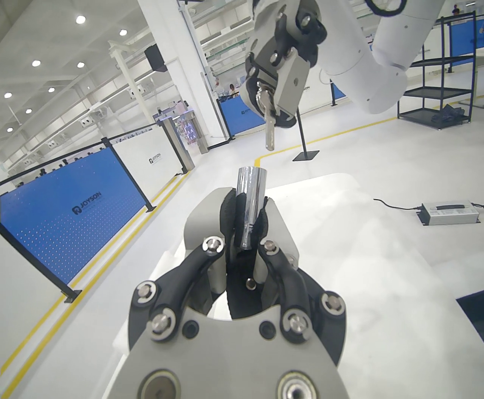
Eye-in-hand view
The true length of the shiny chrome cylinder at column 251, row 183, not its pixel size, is 2.0 in.
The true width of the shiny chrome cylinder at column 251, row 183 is 0.6 in.
